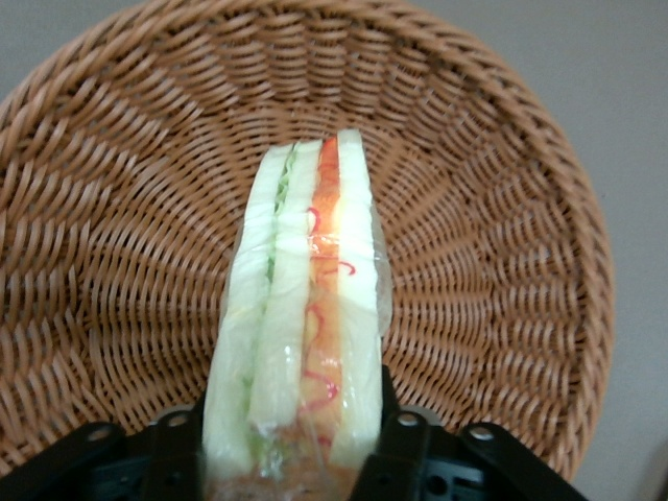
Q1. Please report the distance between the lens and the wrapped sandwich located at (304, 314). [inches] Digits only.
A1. 5.0

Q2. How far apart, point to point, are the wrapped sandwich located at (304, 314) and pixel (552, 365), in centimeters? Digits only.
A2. 14.3

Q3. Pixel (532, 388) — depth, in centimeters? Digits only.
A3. 20.4

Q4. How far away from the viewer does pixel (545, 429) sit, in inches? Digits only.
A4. 7.7

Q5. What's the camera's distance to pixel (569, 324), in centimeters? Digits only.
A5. 19.7

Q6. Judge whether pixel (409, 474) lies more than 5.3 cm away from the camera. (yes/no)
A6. yes

